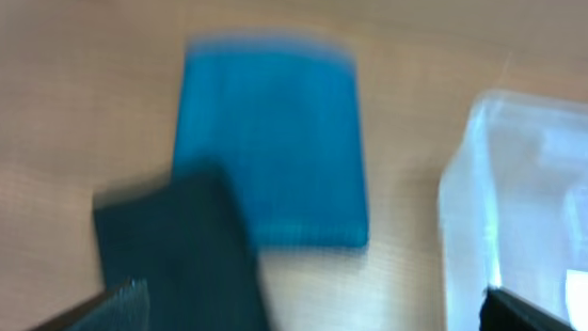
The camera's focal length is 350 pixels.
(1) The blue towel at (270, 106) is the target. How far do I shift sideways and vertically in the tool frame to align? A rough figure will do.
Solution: 5 cm to the left / 4 cm down
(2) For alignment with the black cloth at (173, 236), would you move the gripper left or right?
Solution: Left
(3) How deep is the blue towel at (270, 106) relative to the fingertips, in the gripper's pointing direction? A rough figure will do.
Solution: 35 cm
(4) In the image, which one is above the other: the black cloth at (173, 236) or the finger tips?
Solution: The black cloth at (173, 236)
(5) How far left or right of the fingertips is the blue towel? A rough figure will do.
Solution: 5 cm to the left
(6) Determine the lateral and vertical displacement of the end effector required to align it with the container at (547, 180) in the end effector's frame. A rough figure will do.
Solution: 29 cm to the right / 12 cm down
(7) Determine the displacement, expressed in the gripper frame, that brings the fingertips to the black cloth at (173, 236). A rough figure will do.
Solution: 13 cm to the left / 12 cm down / 19 cm forward
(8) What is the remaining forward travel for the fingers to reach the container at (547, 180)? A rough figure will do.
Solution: 31 cm
